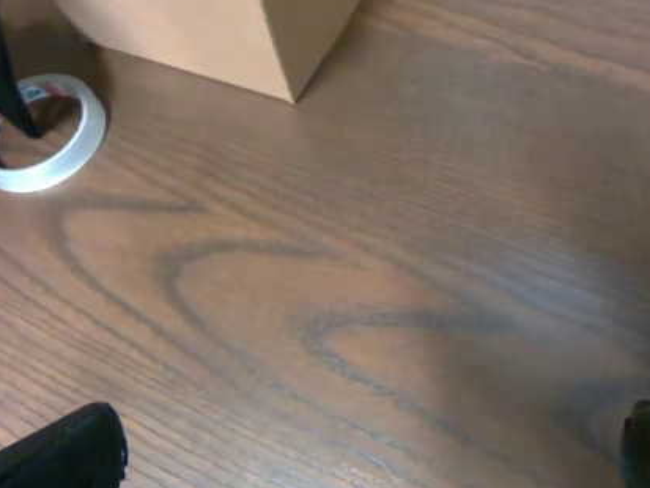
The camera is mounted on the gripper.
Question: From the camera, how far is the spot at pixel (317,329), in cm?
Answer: 27.8

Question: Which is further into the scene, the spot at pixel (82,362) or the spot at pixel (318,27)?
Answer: spot at pixel (318,27)

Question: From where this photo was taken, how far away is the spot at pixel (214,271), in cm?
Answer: 30.5

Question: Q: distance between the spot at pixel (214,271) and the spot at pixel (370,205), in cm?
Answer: 10.0

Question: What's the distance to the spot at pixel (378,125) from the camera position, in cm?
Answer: 33.3

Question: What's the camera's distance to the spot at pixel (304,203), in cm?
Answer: 31.6

